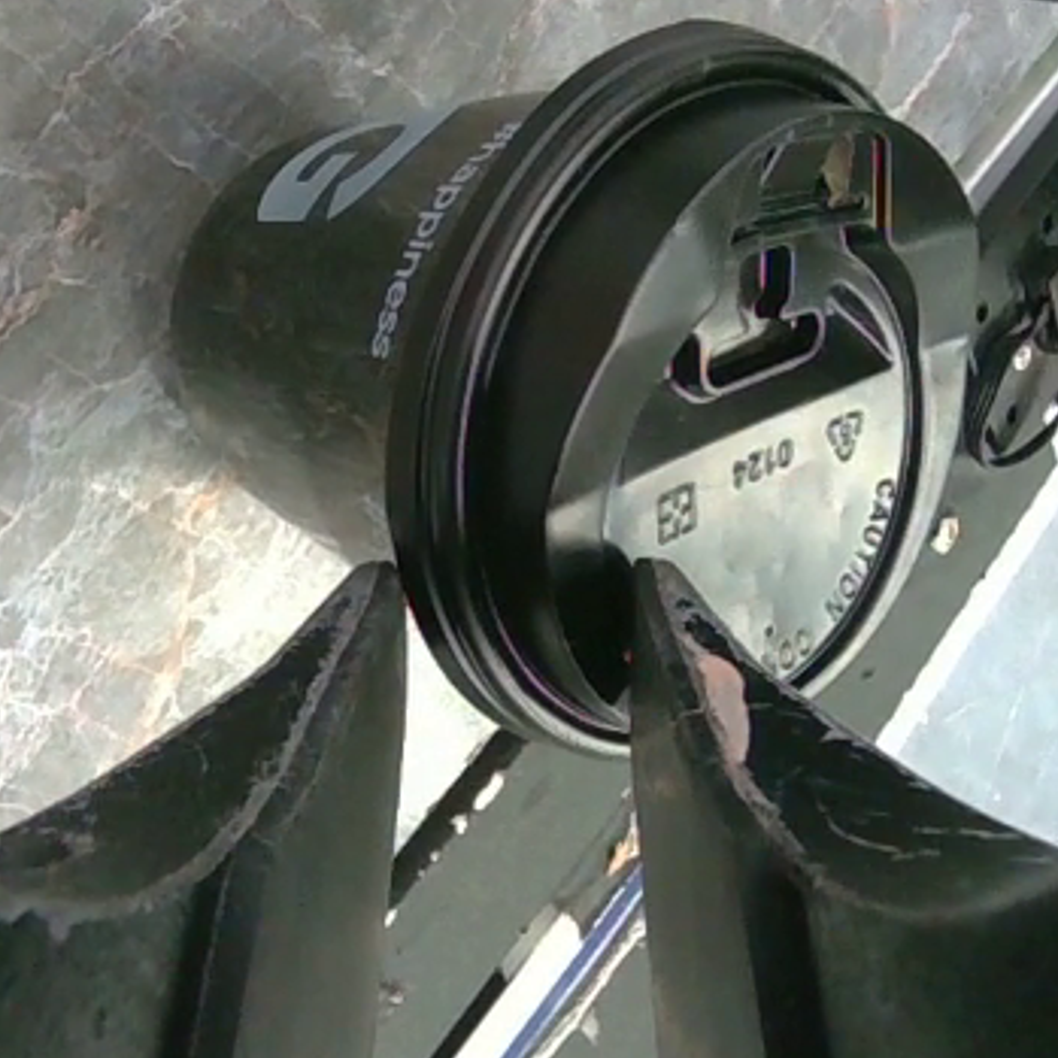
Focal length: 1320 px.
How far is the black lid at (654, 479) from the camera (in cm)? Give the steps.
Physical size: about 8.3 cm
Edge pixels: (567, 741), (798, 48)
Size in pixels = sqrt((798 - 567)^2 + (741 - 48)^2) = 730 px
Depth = focal length * physical size / size in pixels = 1320 * 8.3 / 730 = 15.0 cm
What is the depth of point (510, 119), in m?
0.157
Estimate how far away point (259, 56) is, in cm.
21.5
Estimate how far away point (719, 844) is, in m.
0.076
